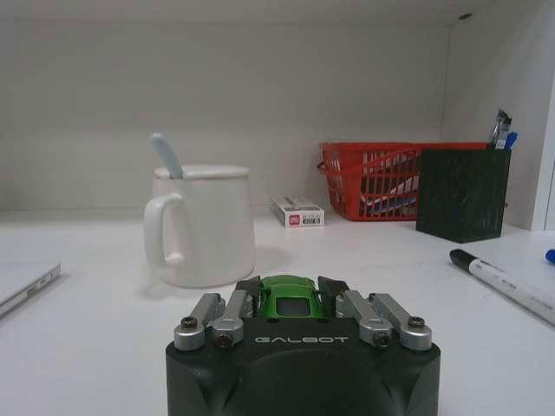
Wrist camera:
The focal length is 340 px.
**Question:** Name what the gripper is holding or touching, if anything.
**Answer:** A green toy car

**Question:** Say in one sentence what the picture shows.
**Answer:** A robot gripper with a green toy car between its fingers is over a white desk or shelf holding a white mug, a red basket, a dark pen holder and a marker.

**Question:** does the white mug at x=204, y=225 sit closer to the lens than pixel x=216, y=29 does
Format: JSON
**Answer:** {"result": true}

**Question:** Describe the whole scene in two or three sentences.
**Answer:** A black gripper marked GALBOT reaches over a white surface, with a green toy car between its fingers. A white mug with a light blue stick or handle poking out stands to the left, and a small white box, a red plastic basket and a dark square holder with pens are farther back. A black-capped white marker lies on the right, and part of a flat white object shows at the left edge.

